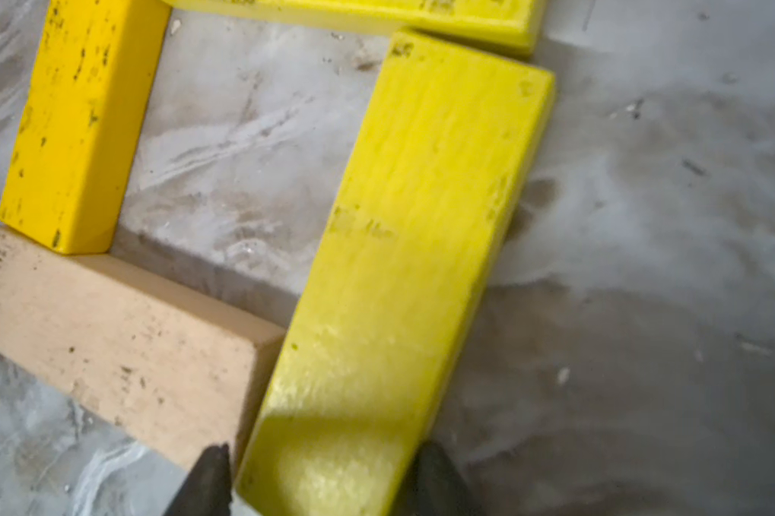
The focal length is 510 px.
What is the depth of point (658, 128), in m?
0.086
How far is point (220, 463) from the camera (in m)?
0.089
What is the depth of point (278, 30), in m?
0.121
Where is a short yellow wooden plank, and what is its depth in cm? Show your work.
Pixel: (393, 267)
Edge pixels: (307, 279), (465, 336)
Apparent size = sqrt((465 - 307)^2 + (336 - 279)^2) = 168 px
Real size: about 3.0 cm
Depth = focal length * real size / apparent size = 510 * 3.0 / 168 = 9.1 cm
